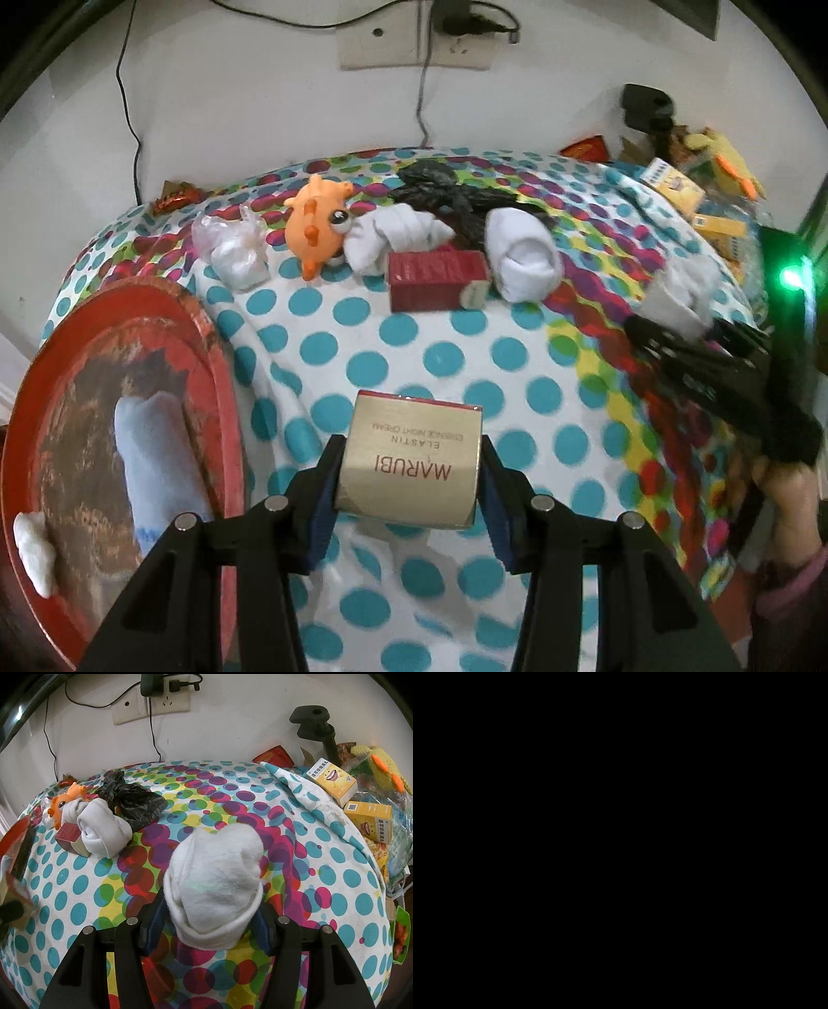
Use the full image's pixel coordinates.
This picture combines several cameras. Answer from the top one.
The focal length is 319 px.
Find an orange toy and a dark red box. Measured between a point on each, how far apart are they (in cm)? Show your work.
Orange toy: at (316, 218), depth: about 18.5 cm
Dark red box: at (435, 279), depth: about 18.4 cm
Gap across the image: about 8.7 cm
Depth gap = 18.5 - 18.4 = 0.1 cm
Distance = sqrt(gap across the image^2 + depth gap^2) = sqrt(8.7^2 + 0.1^2) = 8.7 cm
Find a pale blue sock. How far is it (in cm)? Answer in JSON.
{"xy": [148, 450], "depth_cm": 11.5}
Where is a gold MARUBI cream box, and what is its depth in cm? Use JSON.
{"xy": [412, 460], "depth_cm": 9.4}
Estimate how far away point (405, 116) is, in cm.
29.6
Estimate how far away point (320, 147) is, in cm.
31.0
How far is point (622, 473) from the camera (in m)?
0.151
